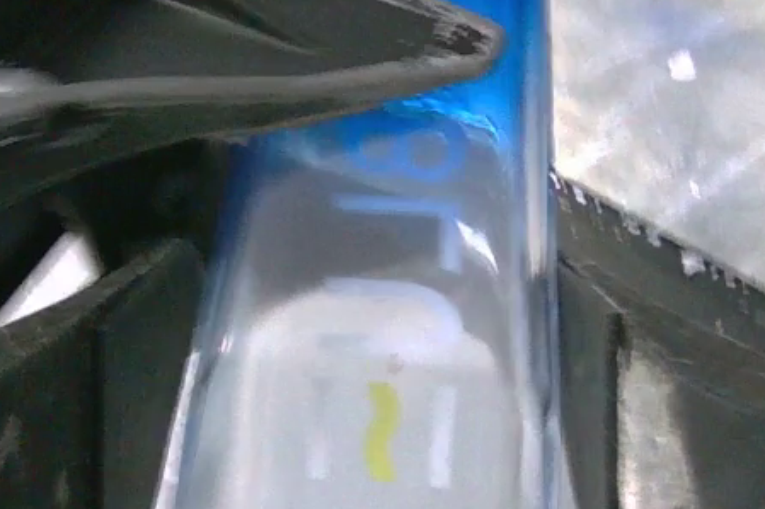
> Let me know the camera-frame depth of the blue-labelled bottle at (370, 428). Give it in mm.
132
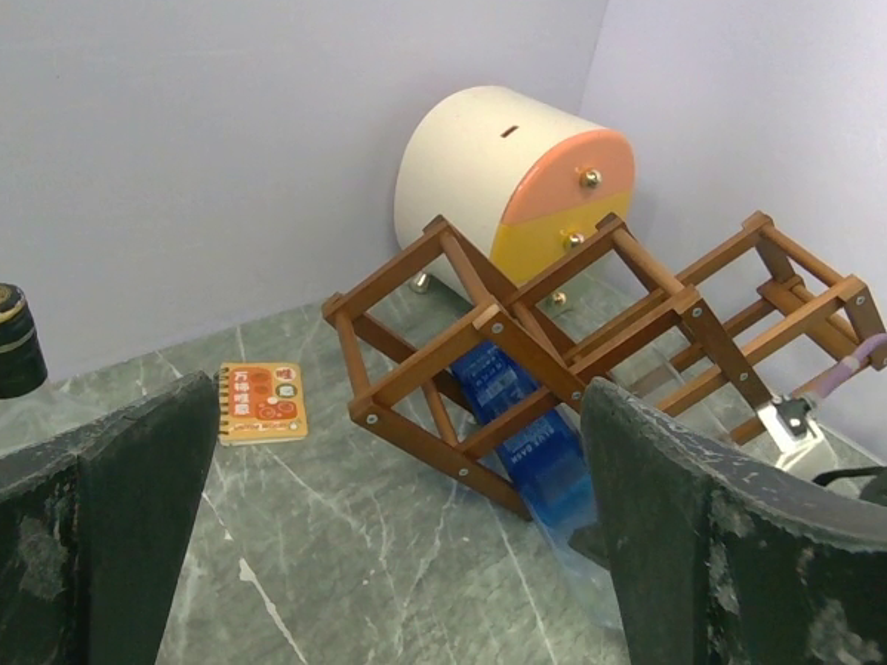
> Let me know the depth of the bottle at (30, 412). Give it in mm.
305
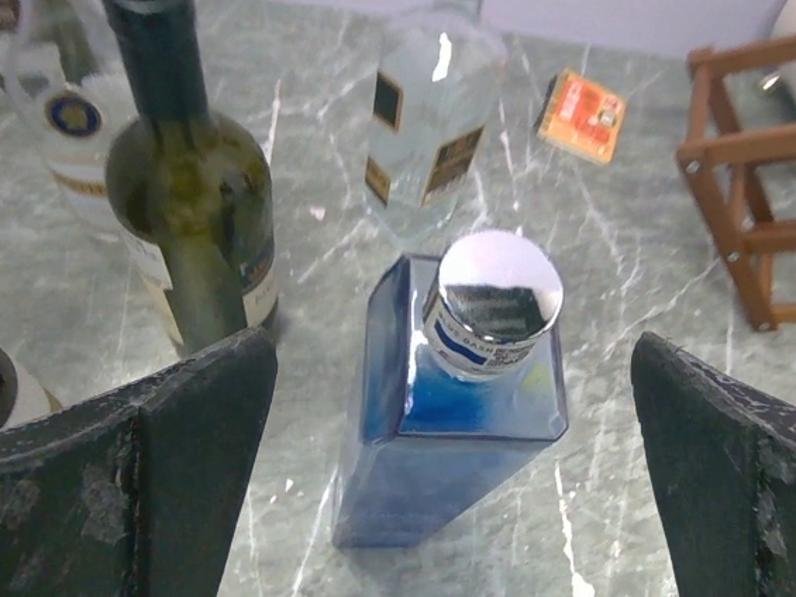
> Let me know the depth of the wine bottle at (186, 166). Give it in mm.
264
